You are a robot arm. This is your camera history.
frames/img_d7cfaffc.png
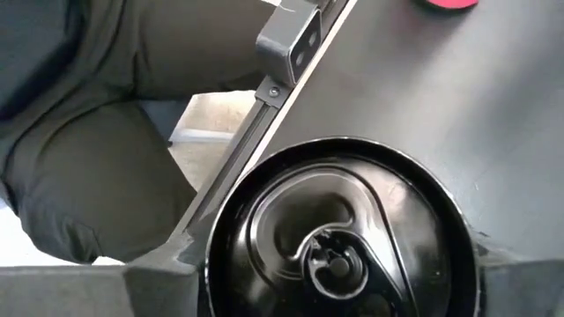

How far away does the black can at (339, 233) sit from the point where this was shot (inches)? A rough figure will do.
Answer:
3in
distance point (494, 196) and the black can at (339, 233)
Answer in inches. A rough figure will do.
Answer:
8in
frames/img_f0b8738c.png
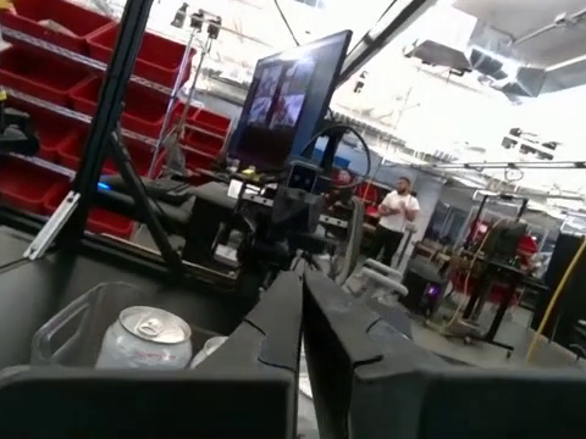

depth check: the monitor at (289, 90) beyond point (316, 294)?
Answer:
yes
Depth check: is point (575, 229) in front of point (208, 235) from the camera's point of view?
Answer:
no
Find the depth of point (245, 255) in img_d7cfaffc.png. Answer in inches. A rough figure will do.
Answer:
3in
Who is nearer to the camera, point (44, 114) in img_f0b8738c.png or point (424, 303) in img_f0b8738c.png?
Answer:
point (44, 114) in img_f0b8738c.png
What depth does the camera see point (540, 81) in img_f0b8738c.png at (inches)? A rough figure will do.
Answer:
182in
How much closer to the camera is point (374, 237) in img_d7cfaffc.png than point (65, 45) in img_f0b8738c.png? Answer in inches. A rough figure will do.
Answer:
98in
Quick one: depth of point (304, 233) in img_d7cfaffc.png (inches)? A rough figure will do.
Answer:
3in
